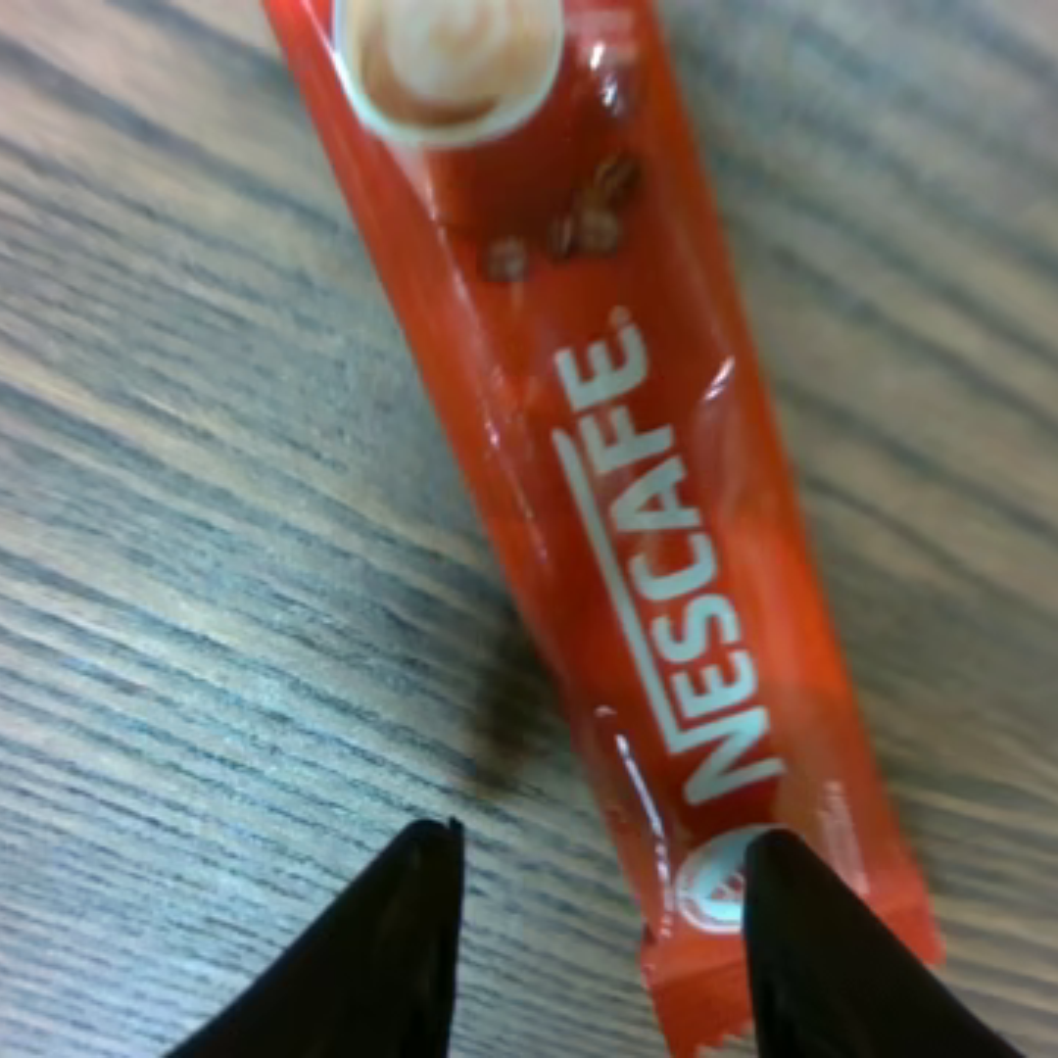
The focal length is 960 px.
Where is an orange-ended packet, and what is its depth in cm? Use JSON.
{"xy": [504, 127], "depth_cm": 7.7}
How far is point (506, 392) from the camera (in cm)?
8.5
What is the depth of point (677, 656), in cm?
9.2
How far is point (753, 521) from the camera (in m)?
0.090
